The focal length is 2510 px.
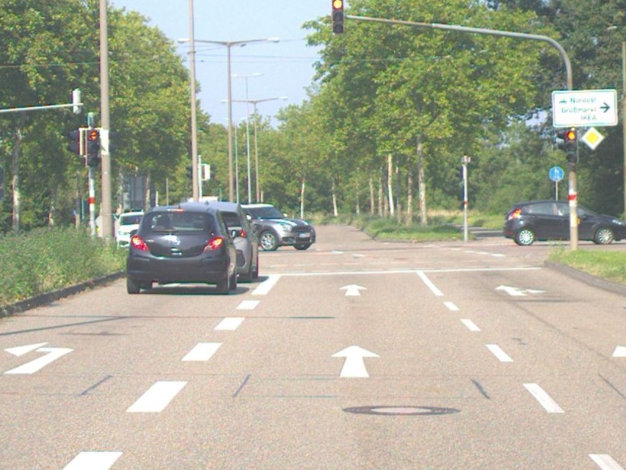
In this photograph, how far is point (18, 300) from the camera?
3239 centimetres

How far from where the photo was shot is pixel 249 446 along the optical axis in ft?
50.4

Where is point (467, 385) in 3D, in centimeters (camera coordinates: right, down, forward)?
(128, 124, 2079)

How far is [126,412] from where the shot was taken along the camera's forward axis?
17.9 m

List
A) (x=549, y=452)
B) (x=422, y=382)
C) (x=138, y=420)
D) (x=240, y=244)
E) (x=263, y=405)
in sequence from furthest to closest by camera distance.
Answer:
(x=240, y=244), (x=422, y=382), (x=263, y=405), (x=138, y=420), (x=549, y=452)

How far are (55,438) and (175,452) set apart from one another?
1.27 meters

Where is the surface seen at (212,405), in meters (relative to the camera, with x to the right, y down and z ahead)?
(-0.74, 1.25, 18.63)

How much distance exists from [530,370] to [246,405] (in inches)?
180

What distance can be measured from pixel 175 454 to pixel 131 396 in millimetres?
4374

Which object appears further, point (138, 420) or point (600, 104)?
point (600, 104)

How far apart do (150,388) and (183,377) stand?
1120 mm

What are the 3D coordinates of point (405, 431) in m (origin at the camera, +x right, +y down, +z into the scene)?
(0.61, 1.29, 16.63)

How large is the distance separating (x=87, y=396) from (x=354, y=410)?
7.68 ft

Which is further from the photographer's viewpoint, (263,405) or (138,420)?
(263,405)

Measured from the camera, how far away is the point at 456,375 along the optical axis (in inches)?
867

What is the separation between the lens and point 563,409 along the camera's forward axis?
1832cm

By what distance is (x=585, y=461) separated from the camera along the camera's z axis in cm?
1482

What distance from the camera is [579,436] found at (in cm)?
1641

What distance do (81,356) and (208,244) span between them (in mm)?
16761

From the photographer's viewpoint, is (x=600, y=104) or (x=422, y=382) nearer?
(x=422, y=382)

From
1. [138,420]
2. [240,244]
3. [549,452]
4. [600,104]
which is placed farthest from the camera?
[600,104]

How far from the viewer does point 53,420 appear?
56.6 ft

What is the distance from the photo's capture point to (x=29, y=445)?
1551 cm
